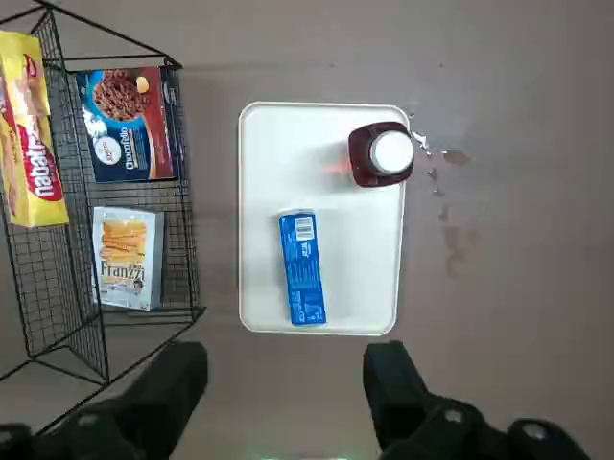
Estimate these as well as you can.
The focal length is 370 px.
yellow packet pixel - (29, 134)
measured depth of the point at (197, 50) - 56.9 cm.
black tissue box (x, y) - Black tissue box not found.
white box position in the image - (129, 257)
